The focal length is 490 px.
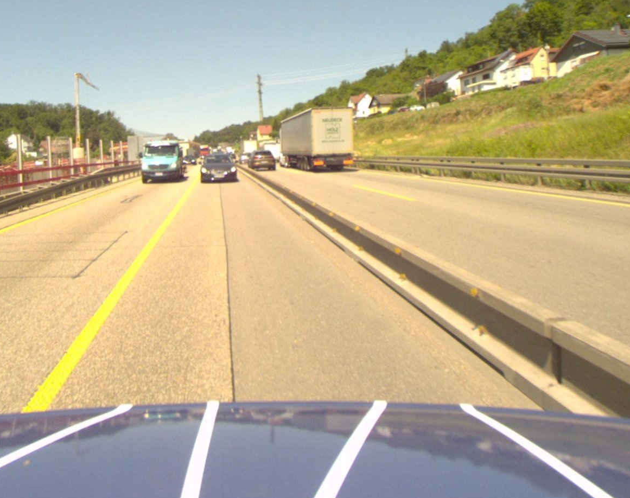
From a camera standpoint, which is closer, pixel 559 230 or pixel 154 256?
pixel 154 256

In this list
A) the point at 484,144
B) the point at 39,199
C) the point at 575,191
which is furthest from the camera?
the point at 484,144

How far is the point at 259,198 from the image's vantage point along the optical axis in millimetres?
16519

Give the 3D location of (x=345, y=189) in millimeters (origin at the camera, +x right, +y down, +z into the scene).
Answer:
(990, -2272, 19099)

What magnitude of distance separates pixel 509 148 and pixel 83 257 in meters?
22.9

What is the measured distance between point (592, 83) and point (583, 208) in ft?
135

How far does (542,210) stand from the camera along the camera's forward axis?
12707mm

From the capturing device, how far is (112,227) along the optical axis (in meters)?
10.8

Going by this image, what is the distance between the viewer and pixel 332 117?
29.3 m

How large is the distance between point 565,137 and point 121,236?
20367mm

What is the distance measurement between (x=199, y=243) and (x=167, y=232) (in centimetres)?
150

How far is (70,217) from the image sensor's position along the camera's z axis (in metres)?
12.4

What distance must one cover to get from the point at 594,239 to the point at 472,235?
1729 mm

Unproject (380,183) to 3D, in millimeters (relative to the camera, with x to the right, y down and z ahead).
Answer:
(2550, -2834, 21738)

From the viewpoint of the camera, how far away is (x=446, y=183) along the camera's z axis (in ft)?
68.3

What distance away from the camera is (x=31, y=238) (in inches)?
368

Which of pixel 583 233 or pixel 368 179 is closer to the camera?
pixel 583 233

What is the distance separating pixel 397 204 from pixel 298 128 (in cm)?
2227

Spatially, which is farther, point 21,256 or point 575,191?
point 575,191

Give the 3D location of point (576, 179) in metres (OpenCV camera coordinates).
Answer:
(6.90, -2.05, 15.17)

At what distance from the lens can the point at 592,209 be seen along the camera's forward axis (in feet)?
42.4

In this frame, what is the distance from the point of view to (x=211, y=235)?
958cm

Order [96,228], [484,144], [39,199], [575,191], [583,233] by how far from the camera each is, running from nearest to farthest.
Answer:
[583,233], [96,228], [39,199], [575,191], [484,144]
